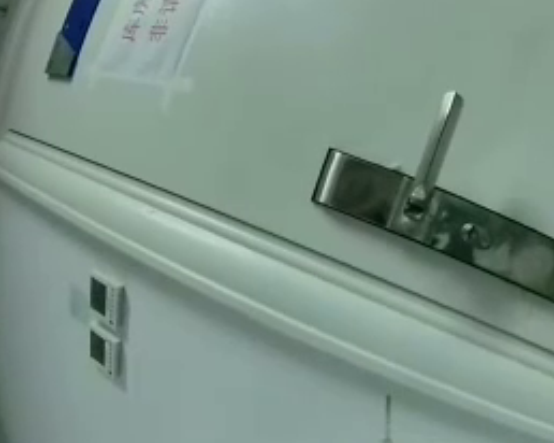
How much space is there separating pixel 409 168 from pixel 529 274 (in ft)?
0.62

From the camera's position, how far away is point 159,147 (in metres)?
0.53

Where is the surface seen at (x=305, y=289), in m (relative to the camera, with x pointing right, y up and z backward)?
(0.034, -0.085, -0.408)

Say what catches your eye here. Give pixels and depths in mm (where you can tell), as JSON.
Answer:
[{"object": "lock plate", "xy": [447, 224], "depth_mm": 329}, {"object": "paper notice", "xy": [164, 9]}]

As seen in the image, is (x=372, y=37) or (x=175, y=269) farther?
(x=175, y=269)

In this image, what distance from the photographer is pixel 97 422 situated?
67.2 centimetres

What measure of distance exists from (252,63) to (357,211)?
0.830 ft

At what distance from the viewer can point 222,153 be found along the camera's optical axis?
1.558 ft

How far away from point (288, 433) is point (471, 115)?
510 millimetres

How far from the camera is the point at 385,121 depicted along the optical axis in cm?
37.3

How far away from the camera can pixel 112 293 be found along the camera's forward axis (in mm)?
579

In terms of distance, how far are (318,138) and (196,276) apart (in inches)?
9.74

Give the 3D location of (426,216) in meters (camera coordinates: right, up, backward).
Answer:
(0.164, 0.011, -0.340)

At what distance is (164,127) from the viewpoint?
524 mm

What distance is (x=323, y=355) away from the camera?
409 mm

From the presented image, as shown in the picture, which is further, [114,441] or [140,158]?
[114,441]

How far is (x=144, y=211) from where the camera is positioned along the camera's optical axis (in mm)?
533

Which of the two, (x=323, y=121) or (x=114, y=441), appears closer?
(x=323, y=121)
